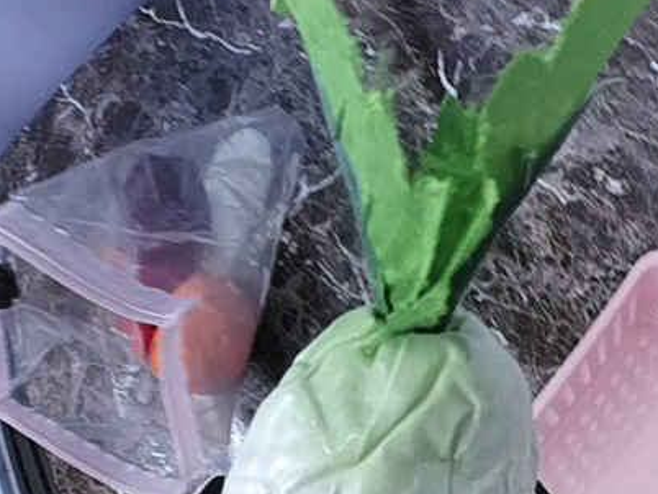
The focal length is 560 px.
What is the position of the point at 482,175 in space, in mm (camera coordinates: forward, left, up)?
(71, -20, 9)

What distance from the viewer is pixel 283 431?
7.4 cm

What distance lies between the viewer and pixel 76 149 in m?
0.647

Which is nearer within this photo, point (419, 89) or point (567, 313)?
point (567, 313)

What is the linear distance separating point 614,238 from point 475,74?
0.179 m

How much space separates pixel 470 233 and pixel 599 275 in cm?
30.4

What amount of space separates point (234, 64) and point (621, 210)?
410mm

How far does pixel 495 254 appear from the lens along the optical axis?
37.0cm

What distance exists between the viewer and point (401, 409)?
0.228 ft

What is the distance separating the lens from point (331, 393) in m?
0.074

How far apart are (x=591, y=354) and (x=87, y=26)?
783 mm

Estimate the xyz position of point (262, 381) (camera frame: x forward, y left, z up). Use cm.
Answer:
(41.3, 5.0, -10.1)

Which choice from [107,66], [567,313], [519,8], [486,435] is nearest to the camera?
[486,435]

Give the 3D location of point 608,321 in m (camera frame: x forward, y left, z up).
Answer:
(0.245, -0.133, -0.037)

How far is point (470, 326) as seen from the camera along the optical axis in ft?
0.260

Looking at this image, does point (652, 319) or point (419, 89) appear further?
point (419, 89)

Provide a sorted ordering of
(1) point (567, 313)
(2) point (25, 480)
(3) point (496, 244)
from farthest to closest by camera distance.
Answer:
(2) point (25, 480) > (3) point (496, 244) > (1) point (567, 313)

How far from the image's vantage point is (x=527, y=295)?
1.148 feet

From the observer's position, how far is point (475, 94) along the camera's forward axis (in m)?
0.423

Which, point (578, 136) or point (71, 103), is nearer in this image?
point (578, 136)

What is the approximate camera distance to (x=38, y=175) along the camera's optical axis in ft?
2.197

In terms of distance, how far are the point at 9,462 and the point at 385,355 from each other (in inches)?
23.45

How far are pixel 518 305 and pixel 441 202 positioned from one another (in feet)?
0.996
